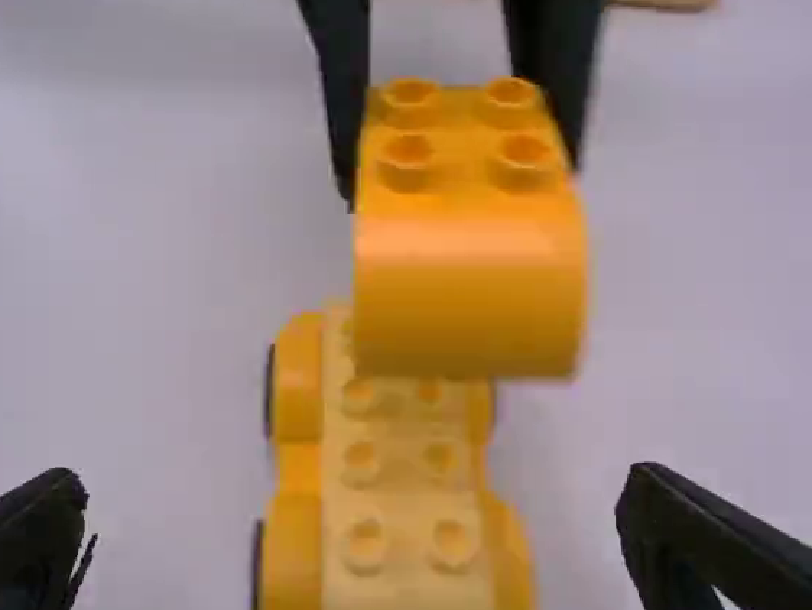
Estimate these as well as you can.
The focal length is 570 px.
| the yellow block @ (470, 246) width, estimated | 0.031 metres. |
